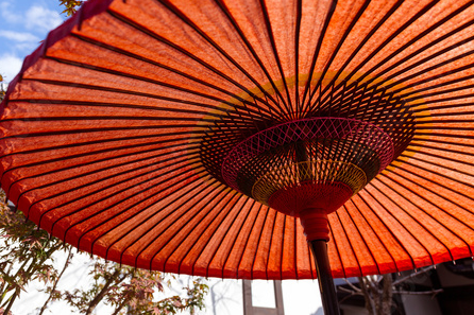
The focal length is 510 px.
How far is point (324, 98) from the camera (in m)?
1.923
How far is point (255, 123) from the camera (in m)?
1.970
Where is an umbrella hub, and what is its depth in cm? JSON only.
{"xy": [308, 163], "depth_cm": 197.6}
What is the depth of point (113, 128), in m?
2.019
